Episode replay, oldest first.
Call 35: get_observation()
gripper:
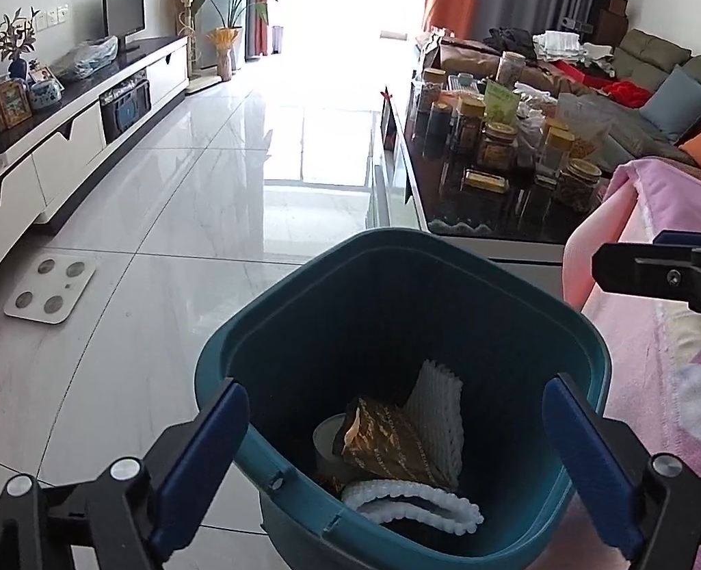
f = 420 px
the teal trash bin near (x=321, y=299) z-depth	28cm
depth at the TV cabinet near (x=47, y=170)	120cm
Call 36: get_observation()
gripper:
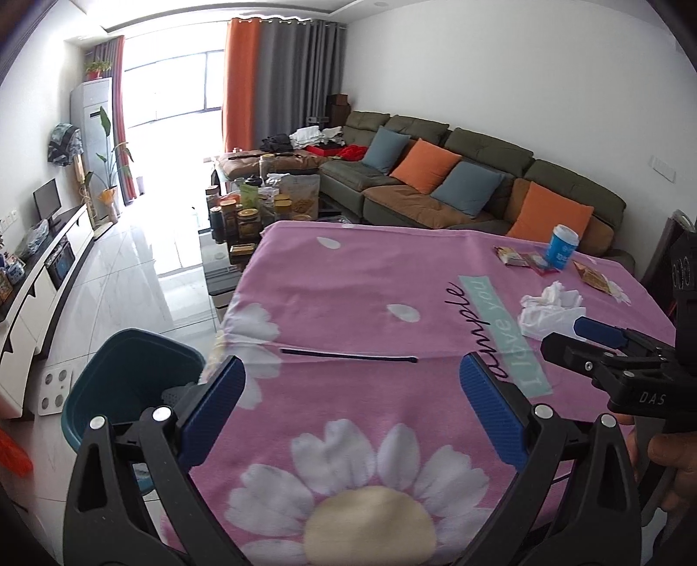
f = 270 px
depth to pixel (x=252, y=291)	29cm
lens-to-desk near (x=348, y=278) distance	33cm
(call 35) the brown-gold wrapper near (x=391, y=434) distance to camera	28cm
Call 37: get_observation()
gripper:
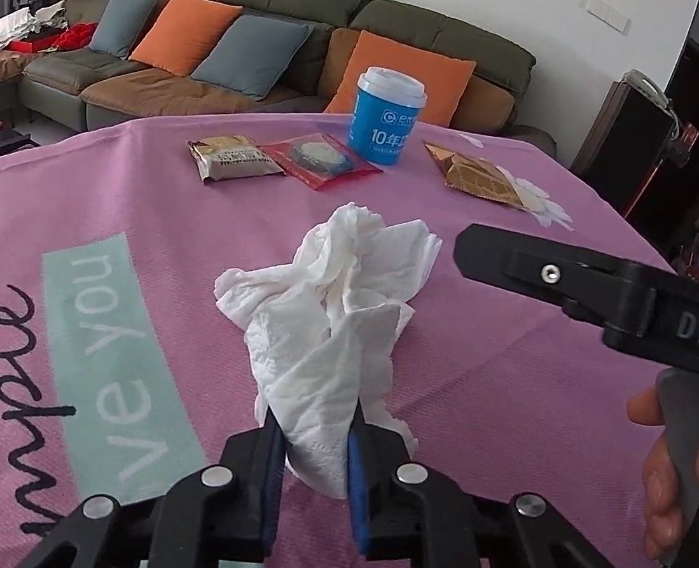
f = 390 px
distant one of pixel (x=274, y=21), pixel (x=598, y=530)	Pixel (x=274, y=21)
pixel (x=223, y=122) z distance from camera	28cm
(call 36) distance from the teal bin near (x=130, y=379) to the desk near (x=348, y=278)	35cm
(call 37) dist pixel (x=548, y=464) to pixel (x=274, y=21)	160cm
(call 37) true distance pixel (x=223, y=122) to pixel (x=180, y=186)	10cm
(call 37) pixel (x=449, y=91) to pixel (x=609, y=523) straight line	125cm
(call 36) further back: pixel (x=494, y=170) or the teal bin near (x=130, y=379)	Pixel (x=494, y=170)
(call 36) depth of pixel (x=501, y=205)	147cm
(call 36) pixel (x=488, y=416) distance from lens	8cm
